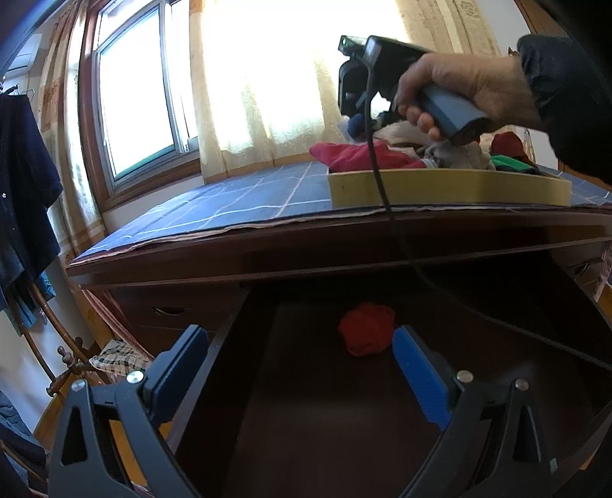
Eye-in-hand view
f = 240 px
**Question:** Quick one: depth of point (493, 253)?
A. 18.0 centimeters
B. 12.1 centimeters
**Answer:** A.

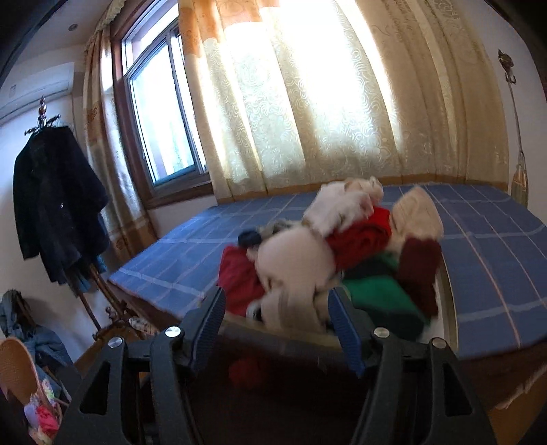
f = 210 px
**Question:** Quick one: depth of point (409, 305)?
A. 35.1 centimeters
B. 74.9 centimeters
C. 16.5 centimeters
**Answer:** C.

